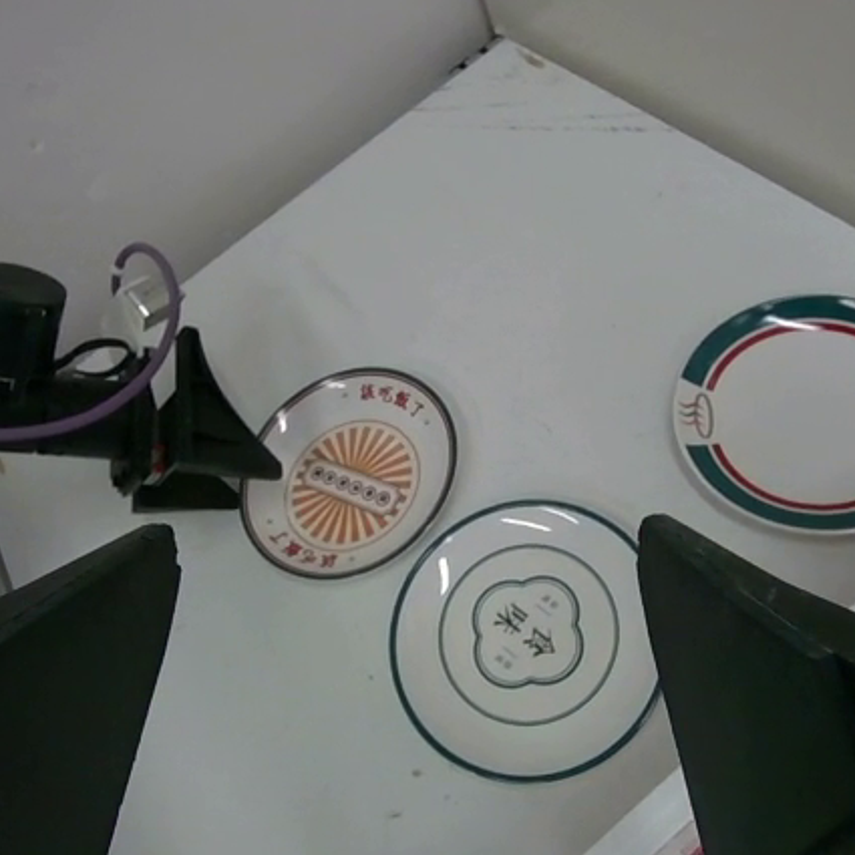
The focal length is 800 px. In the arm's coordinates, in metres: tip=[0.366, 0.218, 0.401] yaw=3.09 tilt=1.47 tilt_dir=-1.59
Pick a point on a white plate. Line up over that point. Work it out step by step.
White plate: at (522, 658)
Going straight down, the gripper lands at: (610, 818)
Gap right in the image ~ -0.044 m
Gap up in the image ~ 0.095 m
Image right, in the arm's axes = (cos(yaw), sin(yaw)) = (cos(3.09), sin(3.09)) = (-0.999, 0.052)
Image up, in the arm's axes = (-sin(yaw), cos(yaw)) = (-0.052, -0.999)
Move = gap right * image right + gap up * image up = -0.044 * (-0.999, 0.052) + 0.095 * (-0.052, -0.999) = (0.039, -0.097) m
New position = tip + move = (0.366, 0.218) + (0.039, -0.097) = (0.405, 0.121) m
Distance to move = sqrt(0.039**2 + (-0.097)**2) = 0.105 m
Lined up before the move (within 0.02 m)? 0.105 >= 0.02, so no
